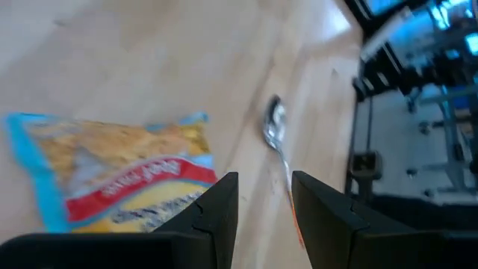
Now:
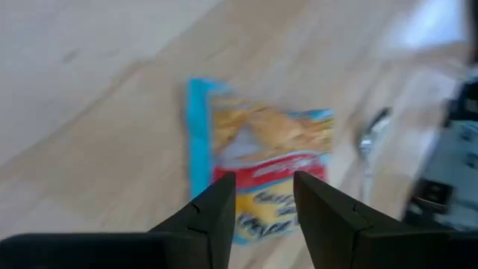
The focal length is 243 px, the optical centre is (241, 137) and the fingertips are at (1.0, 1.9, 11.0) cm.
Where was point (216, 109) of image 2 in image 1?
[42, 139]
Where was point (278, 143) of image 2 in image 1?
[123, 156]
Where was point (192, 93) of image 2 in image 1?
[12, 131]
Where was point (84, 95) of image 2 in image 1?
out of view
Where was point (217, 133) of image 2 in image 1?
[57, 164]
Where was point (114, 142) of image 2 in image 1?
out of view
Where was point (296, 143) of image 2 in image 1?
[146, 152]
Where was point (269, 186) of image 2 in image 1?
[127, 202]
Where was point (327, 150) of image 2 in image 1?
[204, 150]
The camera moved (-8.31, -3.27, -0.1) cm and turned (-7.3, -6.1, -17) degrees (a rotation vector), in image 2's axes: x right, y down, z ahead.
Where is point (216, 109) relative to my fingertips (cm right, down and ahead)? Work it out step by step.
Same point in image 1: (42, 139)
Lens distortion: small
With the camera's turn undone = (42, 139) rotated by (7.3, 6.1, 17) degrees = (90, 58)
Disparity in x = 90 - 216 = -126 px
Pixels from centre = 90 - 241 = -151 px
Depth = (focal length × move right - pixels from centre × move ahead) / disparity = (243 × (-8.31) - (-151) × (-0.1)) / (-126) = (-2019.33 - 15.1) / (-126) = -2034.43 / (-126) = 16.1 cm
Right of the camera = (x - centre x) × depth / focal length = (216 - 241) × 16.1 / 243 = -1.7 cm
Down from the camera = (y - centre y) × depth / focal length = (109 - 137) × 16.1 / 243 = -1.9 cm
Offset = (right, down, depth) - fingertips = (-1.7, -1.9, 16.1) - (1.0, 1.9, 11.0) = (-2.7, -3.8, 5.1) cm
Would closing now pinch that exact spot? no
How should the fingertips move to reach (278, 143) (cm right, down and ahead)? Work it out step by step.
Same point in image 1: (123, 156)
Lens distortion: small
With the camera's turn undone = (123, 156) rotated by (7.3, 6.1, 17) degrees = (157, 95)
Disparity in x = 157 - 278 = -121 px
Pixels from centre = 157 - 241 = -84 px
Depth = (focal length × move right - pixels from centre × move ahead) / disparity = (243 × (-8.31) - (-84) × (-0.1)) / (-121) = (-2019.33 - 8.4) / (-121) = -2027.73 / (-121) = 16.8 cm
Right of the camera = (x - centre x) × depth / focal length = (278 - 241) × 16.8 / 243 = 2.6 cm
Down from the camera = (y - centre y) × depth / focal length = (143 - 137) × 16.8 / 243 = 0.4 cm
Offset = (right, down, depth) - fingertips = (2.6, 0.4, 16.8) - (1.0, 1.9, 11.0) = (1.6, -1.5, 5.8) cm
Would closing now pinch that exact spot? no
